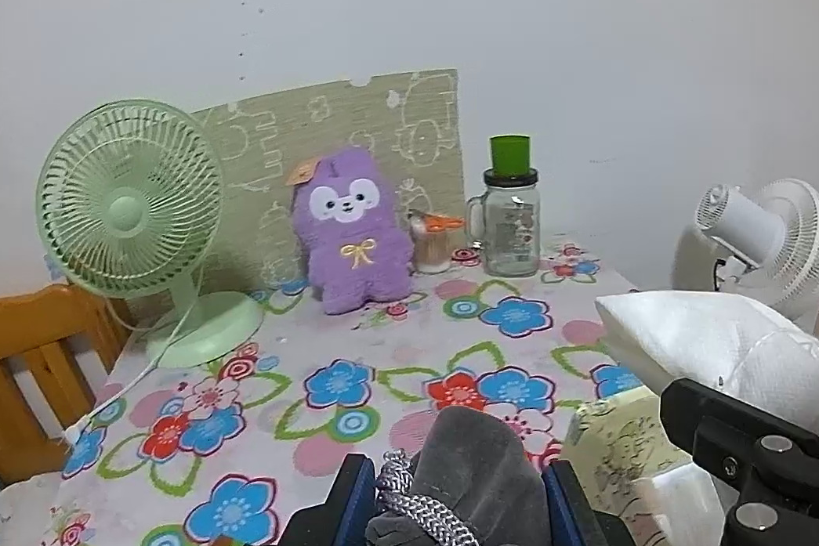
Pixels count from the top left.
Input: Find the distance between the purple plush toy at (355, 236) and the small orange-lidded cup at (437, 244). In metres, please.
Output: Straight line: 0.128 m.
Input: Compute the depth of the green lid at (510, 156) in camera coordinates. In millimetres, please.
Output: That's 574 mm.
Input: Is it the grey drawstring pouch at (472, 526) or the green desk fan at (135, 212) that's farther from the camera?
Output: The green desk fan is further.
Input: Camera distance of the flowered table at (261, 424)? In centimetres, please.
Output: Close to 43.1 cm.
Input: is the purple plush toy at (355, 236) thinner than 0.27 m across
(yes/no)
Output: yes
